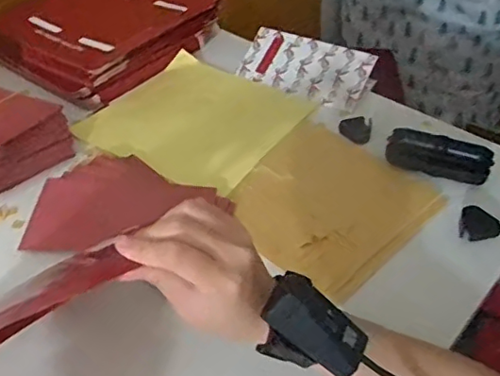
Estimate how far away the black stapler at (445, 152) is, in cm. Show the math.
Edge pixels: (386, 144), (491, 167)
Real span ≈ 11.8 cm
Span in the image = √((491 − 386)² + (167 − 144)²) = 107 px
Focal length ≈ 580 px
Depth = focal length × real span / span in the image = 580 × 11.8 / 107 = 64.0 cm
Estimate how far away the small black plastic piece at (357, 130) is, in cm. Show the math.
Edge pixels: (338, 128), (371, 128)
Real span ≈ 4.1 cm
Span in the image = 371 − 338 = 33 px
Depth = focal length × real span / span in the image = 580 × 4.1 / 33 = 72.1 cm
